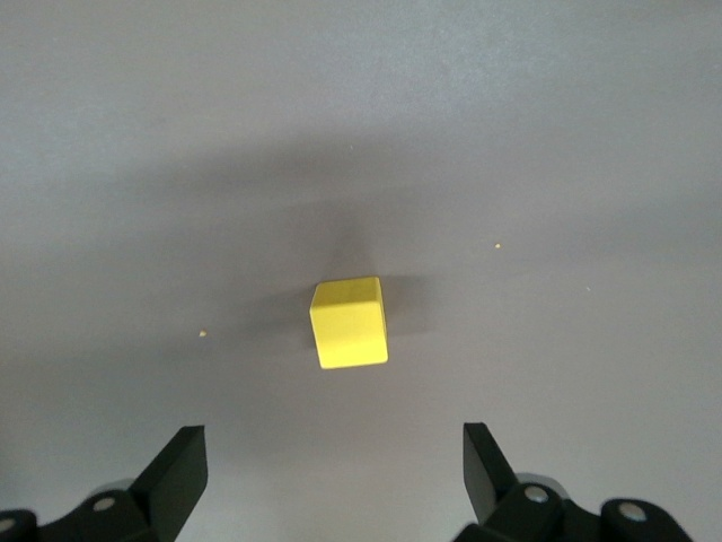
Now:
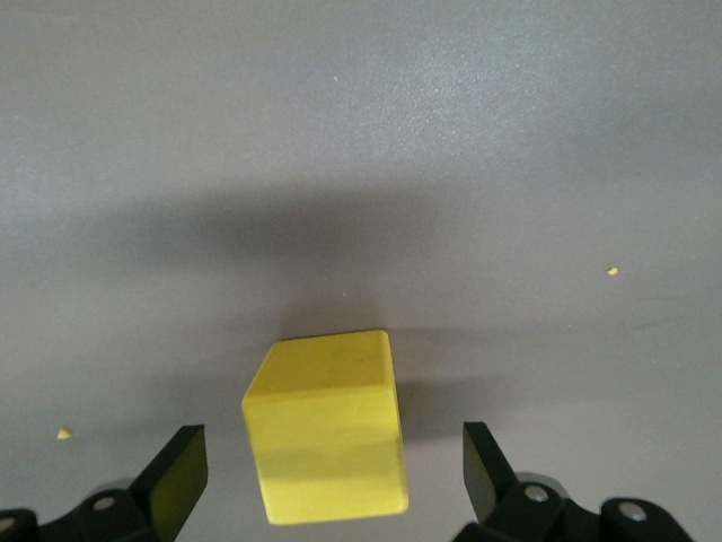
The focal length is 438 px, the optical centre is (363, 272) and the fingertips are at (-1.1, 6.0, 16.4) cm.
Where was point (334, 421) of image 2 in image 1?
[352, 318]
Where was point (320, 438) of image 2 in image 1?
[346, 326]
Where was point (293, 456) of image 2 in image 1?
[333, 335]
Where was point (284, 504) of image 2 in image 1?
[329, 358]
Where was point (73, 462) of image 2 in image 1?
[211, 354]
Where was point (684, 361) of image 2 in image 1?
[537, 293]
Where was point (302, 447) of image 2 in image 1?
[338, 330]
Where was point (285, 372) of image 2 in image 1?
[327, 296]
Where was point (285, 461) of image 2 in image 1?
[330, 337]
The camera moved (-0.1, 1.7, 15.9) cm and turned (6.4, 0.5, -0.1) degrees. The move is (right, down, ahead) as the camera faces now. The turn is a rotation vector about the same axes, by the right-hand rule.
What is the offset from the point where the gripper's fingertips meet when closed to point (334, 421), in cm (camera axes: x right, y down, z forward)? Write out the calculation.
Same point in image 1: (352, 318)
Lens distortion: small
Corrected for the turn = (352, 318) rotated by (-6.4, -0.5, 0.1) degrees = (348, 368)
Disparity in y = 368 - 421 = -53 px
Pixels from centre = 368 - 272 = 96 px
Depth = (focal length * move down - pixels from centre * move ahead) / disparity = (438 * 1.7 - 96 * 15.9) / (-53) = (744.6 - 1526.4) / (-53) = -781.8 / (-53) = 14.8 cm
Right of the camera = (x - centre x) * depth / focal length = (334 - 363) * 14.8 / 438 = -1.0 cm
Down from the camera = (y - centre y) * depth / focal length = (421 - 272) * 14.8 / 438 = 5.0 cm
From the fingertips = (right, down, depth) - fingertips = (-1.0, 5.0, 14.8) - (-1.1, 6.0, 16.4) = (0.1, -1.0, -1.6) cm
If I closed now, would that point be between the fingertips? maybe
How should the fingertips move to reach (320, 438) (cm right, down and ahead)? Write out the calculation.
Same point in image 1: (346, 326)
Lens distortion: small
Corrected for the turn = (346, 326) rotated by (-6.4, -0.5, 0.1) degrees = (342, 377)
Disparity in y = 377 - 438 = -61 px
Pixels from centre = 377 - 272 = 105 px
Depth = (focal length * move down - pixels from centre * move ahead) / disparity = (438 * 1.7 - 105 * 15.9) / (-61) = (744.6 - 1669.5) / (-61) = -924.9 / (-61) = 15.2 cm
Right of the camera = (x - centre x) * depth / focal length = (320 - 363) * 15.2 / 438 = -1.5 cm
Down from the camera = (y - centre y) * depth / focal length = (438 - 272) * 15.2 / 438 = 5.8 cm
From the fingertips = (right, down, depth) - fingertips = (-1.5, 5.8, 15.2) - (-1.1, 6.0, 16.4) = (-0.4, -0.2, -1.2) cm
If I closed now, would that point be between the fingertips? yes
